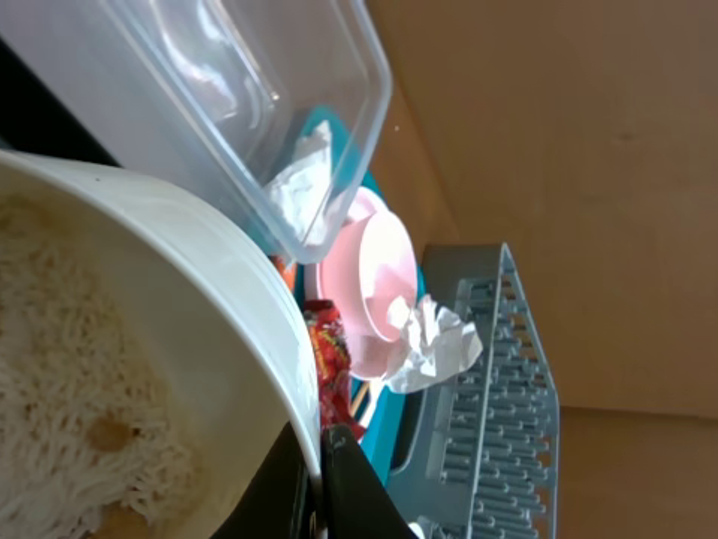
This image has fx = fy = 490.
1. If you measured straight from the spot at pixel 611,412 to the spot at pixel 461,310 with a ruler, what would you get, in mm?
807 mm
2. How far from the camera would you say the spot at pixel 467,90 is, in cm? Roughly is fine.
63 cm
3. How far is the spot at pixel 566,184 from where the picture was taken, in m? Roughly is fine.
0.71 m
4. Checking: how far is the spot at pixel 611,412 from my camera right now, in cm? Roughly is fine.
120 cm
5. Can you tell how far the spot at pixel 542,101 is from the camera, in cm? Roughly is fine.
62 cm
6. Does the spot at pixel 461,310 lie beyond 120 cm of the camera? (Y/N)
N
